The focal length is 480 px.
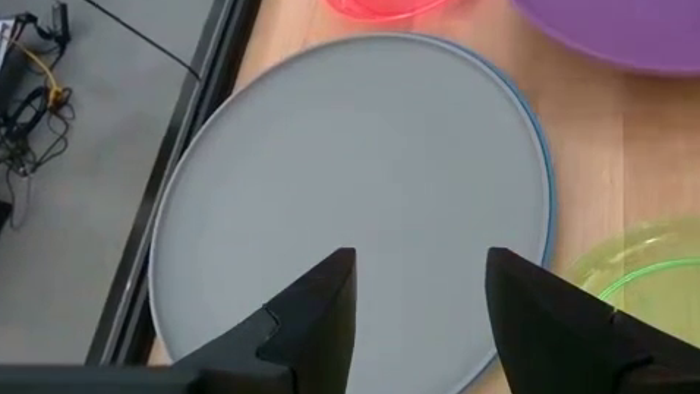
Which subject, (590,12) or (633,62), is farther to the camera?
(590,12)

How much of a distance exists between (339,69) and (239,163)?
10.0cm

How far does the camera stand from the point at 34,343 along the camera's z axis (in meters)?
1.802

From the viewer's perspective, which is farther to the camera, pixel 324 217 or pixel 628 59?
pixel 324 217

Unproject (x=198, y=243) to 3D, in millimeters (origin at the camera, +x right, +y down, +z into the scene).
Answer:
(-104, 32, 336)

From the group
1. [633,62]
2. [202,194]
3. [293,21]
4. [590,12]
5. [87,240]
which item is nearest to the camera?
[633,62]

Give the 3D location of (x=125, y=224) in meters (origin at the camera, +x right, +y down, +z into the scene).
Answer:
(-0.833, 0.103, 1.820)

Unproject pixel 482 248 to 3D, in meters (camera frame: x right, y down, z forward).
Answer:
(0.072, 0.028, 0.252)

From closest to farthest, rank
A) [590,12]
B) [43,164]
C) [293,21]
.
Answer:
1. [590,12]
2. [293,21]
3. [43,164]

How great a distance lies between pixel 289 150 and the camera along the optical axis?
0.343 metres

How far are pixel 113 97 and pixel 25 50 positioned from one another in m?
0.766

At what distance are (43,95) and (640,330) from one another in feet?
9.304

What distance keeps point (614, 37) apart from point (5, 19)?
3.080m

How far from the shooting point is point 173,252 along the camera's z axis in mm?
337

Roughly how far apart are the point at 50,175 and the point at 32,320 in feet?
2.132

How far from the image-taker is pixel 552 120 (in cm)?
27.2

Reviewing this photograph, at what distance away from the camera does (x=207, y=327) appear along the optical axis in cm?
30.7

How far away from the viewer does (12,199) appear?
2219 mm

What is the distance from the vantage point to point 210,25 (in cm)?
205.4

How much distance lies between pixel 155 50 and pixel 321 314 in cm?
235.9

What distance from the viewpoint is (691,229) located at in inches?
8.61

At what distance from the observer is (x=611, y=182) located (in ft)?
0.800

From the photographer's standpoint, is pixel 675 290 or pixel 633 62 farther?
pixel 633 62
